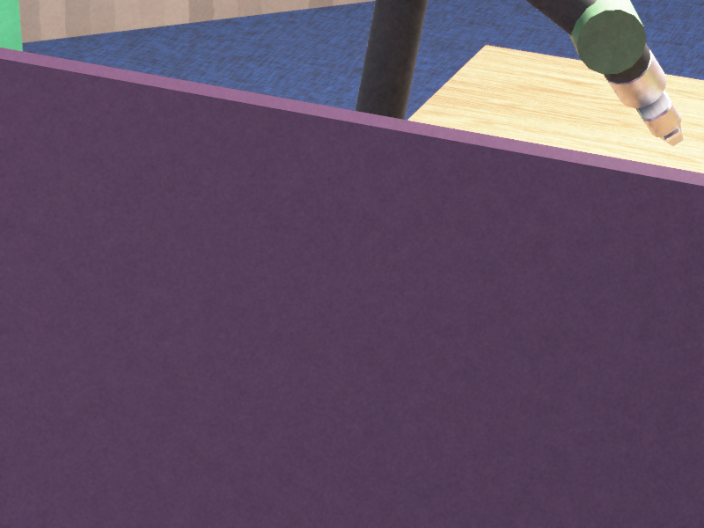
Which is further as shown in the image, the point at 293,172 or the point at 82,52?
the point at 82,52

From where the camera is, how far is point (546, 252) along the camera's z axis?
1.64 metres

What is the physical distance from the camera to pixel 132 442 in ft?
6.21

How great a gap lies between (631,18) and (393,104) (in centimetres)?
31.3

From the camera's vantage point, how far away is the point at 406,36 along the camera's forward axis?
2.63 m

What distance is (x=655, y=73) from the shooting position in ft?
8.62

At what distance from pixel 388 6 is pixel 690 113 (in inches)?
25.61

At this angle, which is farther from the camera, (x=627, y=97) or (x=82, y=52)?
(x=82, y=52)

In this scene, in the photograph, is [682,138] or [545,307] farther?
[682,138]

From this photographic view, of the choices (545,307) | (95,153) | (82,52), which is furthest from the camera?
(82,52)

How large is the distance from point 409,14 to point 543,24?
2.91 m

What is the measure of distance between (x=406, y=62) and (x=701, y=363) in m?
1.08

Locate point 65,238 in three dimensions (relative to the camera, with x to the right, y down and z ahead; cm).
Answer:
(-23.4, -2.1, 182.7)

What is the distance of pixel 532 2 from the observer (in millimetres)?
2565

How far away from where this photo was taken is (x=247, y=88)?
5.14 m

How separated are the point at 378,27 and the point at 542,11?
0.20 m

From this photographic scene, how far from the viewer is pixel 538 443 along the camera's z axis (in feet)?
5.63

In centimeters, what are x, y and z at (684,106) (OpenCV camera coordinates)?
(46.4, -22.1, 311.9)

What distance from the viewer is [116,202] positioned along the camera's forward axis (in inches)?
70.41

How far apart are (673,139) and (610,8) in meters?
0.26

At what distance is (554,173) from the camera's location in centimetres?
160.8

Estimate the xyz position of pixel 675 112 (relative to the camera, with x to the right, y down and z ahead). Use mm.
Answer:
(384, -180, 2652)

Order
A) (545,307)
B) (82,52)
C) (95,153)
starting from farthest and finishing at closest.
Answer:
(82,52) > (95,153) > (545,307)
